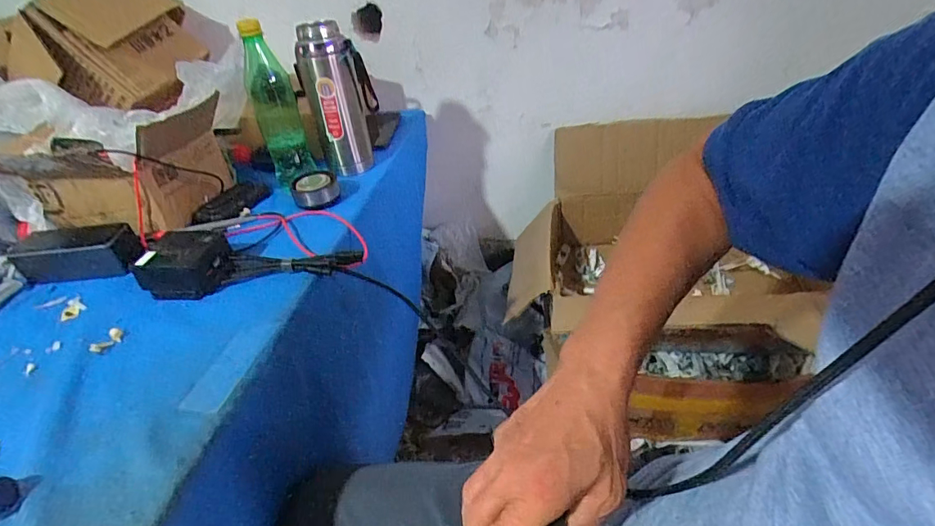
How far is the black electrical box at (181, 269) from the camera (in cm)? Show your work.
Endpoints: (132, 266), (228, 266)
Real size ≈ 11.4 cm
Size in the image = 228 − 132 = 96 px
Focal length ≈ 470 px
Distance = focal length × real size / size in the image = 470 × 11.4 / 96 = 55.8 cm
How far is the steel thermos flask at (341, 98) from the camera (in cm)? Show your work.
Endpoints: (314, 20), (365, 171)
Real size ≈ 24.8 cm
Size in the image = √((365 − 314)² + (171 − 20)²) = 159 px
Distance = focal length × real size / size in the image = 470 × 24.8 / 159 = 73.3 cm
